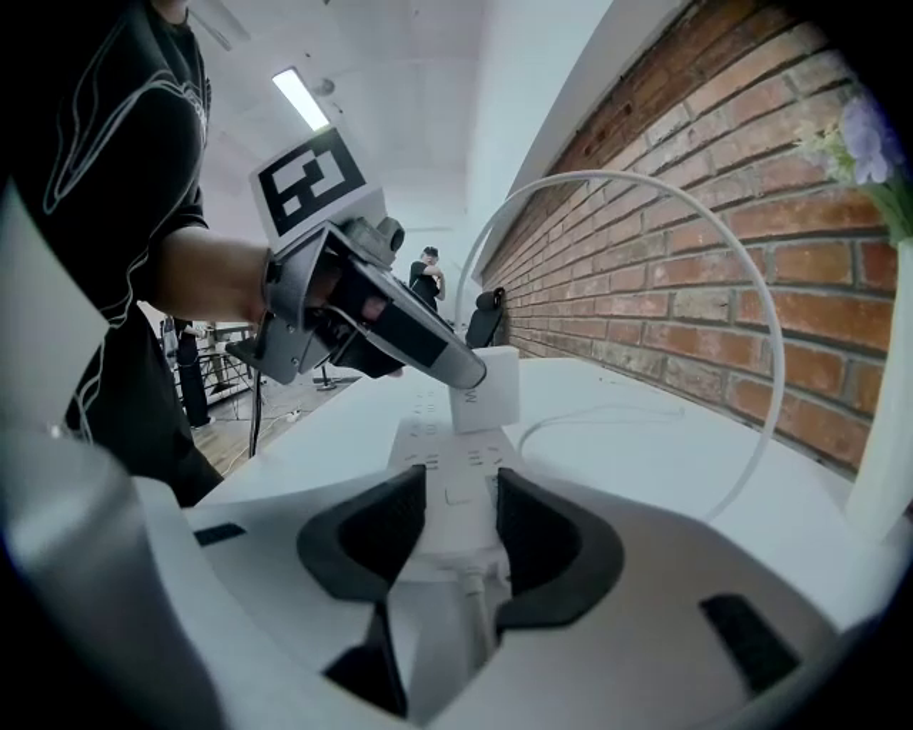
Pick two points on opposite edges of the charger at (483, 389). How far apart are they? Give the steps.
Actual size ≈ 5.2 cm
Edges: (449, 391), (519, 388)
Size in pixels = sqrt((519 - 449)^2 + (391 - 388)^2) = 70 px
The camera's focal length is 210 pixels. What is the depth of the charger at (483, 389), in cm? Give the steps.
Depth = focal length * actual size / size in pixels = 210 * 5.2 / 70 = 15.6 cm
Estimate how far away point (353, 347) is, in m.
0.168
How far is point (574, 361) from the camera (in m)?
0.594
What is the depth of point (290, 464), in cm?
16.6
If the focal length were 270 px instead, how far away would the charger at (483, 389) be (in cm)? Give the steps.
Depth = focal length * actual size / size in pixels = 270 * 5.2 / 70 = 20.1 cm
